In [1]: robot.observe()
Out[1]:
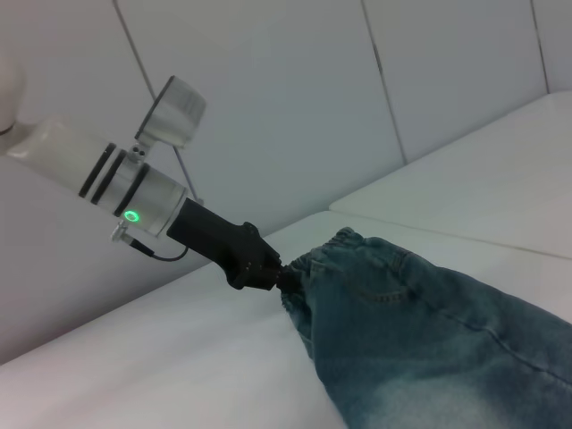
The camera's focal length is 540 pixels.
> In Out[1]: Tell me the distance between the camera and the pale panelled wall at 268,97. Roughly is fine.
91cm.
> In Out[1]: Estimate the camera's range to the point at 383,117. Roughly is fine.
102cm.
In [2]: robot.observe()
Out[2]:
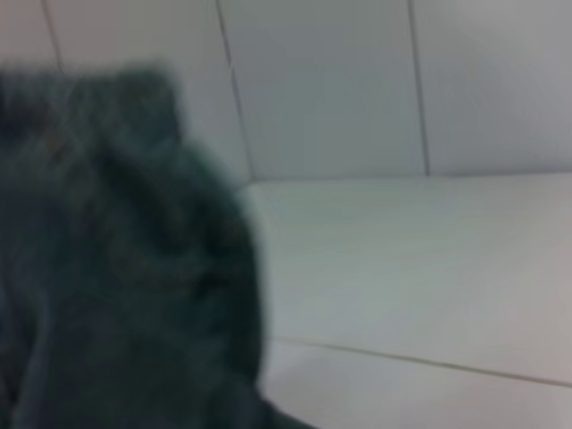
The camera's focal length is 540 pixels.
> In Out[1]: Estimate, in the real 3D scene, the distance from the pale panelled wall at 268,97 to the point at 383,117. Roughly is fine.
24cm.
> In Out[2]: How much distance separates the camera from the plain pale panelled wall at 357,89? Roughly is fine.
101cm.
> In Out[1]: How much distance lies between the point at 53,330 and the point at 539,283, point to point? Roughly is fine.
69cm.
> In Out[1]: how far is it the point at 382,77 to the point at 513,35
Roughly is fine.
32cm.
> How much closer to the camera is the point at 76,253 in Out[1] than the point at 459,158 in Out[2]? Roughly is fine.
14cm.
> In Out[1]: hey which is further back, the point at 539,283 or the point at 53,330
The point at 53,330.
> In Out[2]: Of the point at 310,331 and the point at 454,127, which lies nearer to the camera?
The point at 310,331.
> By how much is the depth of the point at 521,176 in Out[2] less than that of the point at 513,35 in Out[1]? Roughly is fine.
18cm.
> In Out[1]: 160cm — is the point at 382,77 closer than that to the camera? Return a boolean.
True
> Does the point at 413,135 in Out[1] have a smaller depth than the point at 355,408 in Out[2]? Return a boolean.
False
